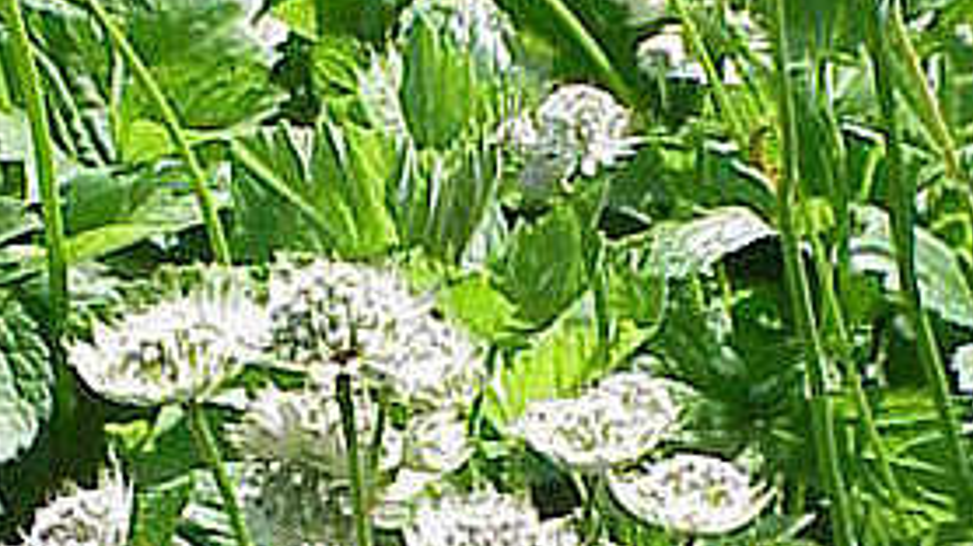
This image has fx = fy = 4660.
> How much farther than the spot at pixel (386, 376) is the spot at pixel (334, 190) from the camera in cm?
23.3
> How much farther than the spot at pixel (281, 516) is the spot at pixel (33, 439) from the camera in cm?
23.8
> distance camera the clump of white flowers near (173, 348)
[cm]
76.2
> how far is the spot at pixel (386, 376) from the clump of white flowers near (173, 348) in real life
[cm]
4.3
